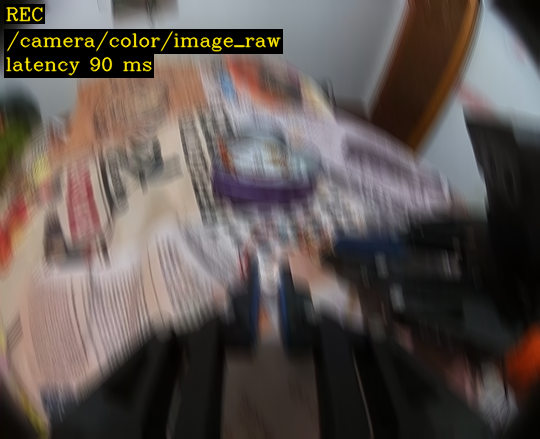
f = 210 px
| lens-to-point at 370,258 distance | 11.7 centimeters. |
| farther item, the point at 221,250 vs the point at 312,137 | The point at 312,137. |
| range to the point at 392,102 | 151.8 centimeters. |
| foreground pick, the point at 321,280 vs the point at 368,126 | The point at 321,280. |
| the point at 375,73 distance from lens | 153.8 centimeters. |
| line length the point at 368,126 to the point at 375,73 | 61.4 centimeters. |
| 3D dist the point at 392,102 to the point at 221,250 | 215.4 centimeters. |
